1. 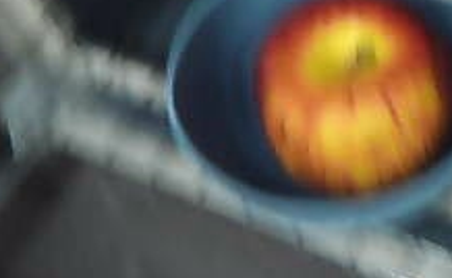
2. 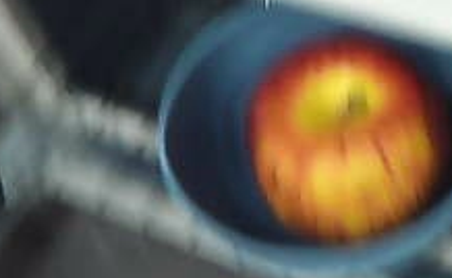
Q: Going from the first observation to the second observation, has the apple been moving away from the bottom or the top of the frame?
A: The top.
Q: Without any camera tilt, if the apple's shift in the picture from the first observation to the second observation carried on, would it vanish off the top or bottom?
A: Bottom.
